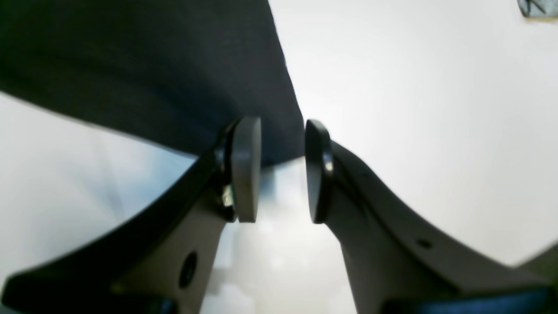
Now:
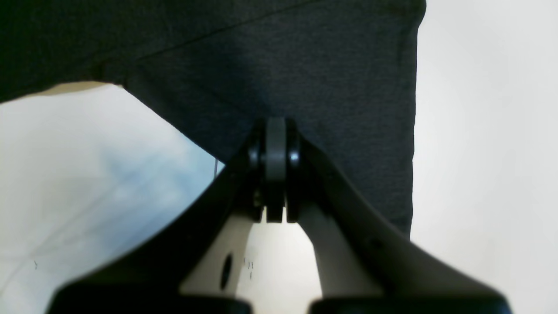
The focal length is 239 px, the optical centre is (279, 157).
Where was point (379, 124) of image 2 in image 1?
[245, 40]
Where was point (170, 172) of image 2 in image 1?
[54, 154]
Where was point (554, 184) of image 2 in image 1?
[428, 46]
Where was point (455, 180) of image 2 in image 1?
[336, 71]
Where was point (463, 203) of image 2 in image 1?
[351, 90]
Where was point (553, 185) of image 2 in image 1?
[427, 47]
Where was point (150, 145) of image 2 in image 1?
[22, 134]
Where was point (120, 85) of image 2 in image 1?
out of view
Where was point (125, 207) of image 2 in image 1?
[21, 205]
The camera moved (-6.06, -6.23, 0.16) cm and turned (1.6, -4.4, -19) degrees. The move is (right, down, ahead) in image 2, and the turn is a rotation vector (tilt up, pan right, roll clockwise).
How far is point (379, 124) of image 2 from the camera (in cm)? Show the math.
Match in image 1: (245, 40)
Lens distortion: small
With the camera's turn undone = (245, 40) rotated by (-1.6, 4.4, 19) degrees = (302, 47)
Parallax in x = 302 − 379 = -77 px
Pixels from centre = 302 − 279 = 23 px
Depth = (focal length × move right − pixels from centre × move ahead) ÷ parallax = (239 × (-6.06) − 23 × 0.16) ÷ (-77) = (-1448.34 − 3.68) ÷ (-77) = -1452.02 ÷ (-77) = 18.9 cm
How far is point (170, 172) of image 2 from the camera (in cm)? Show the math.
Match in image 1: (54, 154)
Lens distortion: small
With the camera's turn undone = (54, 154) rotated by (-1.6, 4.4, 19) degrees = (98, 95)
Parallax in y = 95 − 172 = -77 px
Pixels from centre = 95 − 157 = -62 px
Depth = (focal length × move down − pixels from centre × move ahead) ÷ parallax = (239 × (-6.23) − (-62) × 0.16) ÷ (-77) = (-1488.97 − (-9.92)) ÷ (-77) = -1479.05 ÷ (-77) = 19.2 cm
